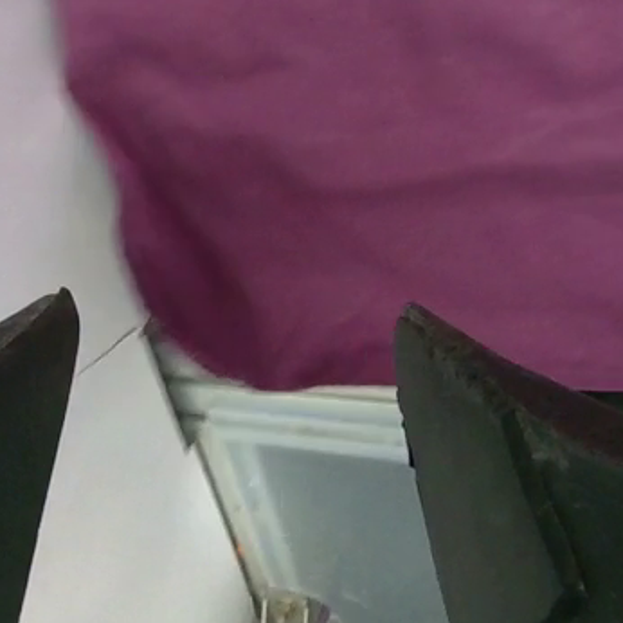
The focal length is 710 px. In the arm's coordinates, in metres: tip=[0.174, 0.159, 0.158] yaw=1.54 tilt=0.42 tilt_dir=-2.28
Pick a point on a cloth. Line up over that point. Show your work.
Cloth: pixel (470, 53)
Going straight down, the gripper lands at: (367, 62)
Error right in the picture ≈ 0.035 m
Error up in the picture ≈ 0.009 m
Picture right, in the arm's axes = (cos(yaw), sin(yaw)) = (cos(1.54), sin(1.54)) = (0.031, 1.000)
Picture up, in the arm's axes = (-sin(yaw), cos(yaw)) = (-1.000, 0.031)
Move = error right × picture right + error up × picture up = 0.035 × (0.031, 1.000) + 0.009 × (-1.000, 0.031) = (-0.008, 0.035) m
Target = tip + move = (0.174, 0.159) + (-0.008, 0.035) = (0.166, 0.194) m
Length of the move = √((-0.008)² + 0.035²) = 0.036 m
Lined up before the move (within 0.02 m)? 0.036 ≥ 0.02, so no
